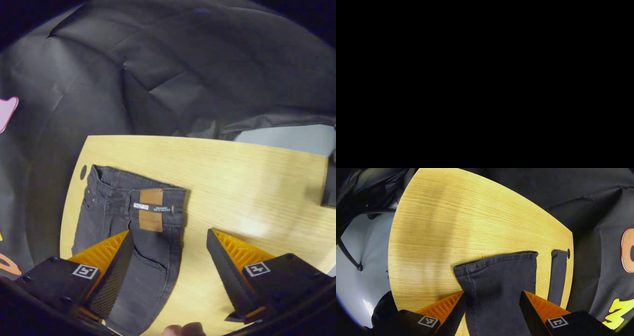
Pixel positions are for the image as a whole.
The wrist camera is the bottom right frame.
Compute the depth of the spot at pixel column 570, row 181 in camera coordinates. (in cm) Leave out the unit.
37.5
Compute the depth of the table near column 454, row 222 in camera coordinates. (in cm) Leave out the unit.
14.2
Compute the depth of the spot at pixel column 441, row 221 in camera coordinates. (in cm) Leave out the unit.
13.2
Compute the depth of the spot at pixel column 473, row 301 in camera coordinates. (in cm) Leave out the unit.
14.6
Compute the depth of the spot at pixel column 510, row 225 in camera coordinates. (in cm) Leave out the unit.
20.4
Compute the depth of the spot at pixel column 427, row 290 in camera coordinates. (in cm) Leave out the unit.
11.8
